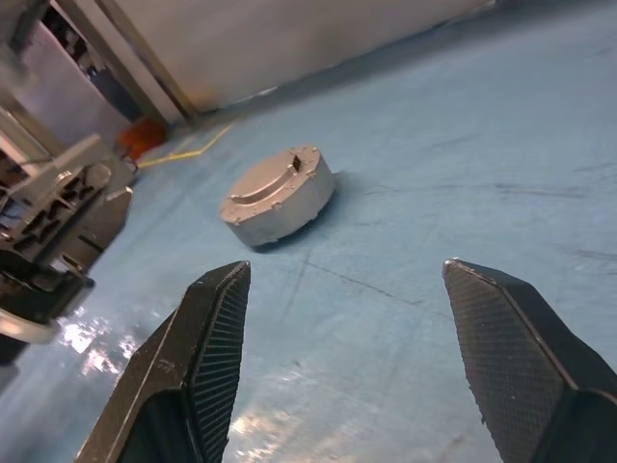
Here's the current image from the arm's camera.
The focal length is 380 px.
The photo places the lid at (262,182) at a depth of 29 centimetres.
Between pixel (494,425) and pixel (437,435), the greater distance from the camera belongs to pixel (437,435).
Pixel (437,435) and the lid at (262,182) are 20 centimetres apart.
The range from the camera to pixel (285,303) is 24 centimetres.
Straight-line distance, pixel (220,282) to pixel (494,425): 6 centimetres.
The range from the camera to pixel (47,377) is 34 centimetres.
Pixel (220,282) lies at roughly 8 centimetres from the camera.
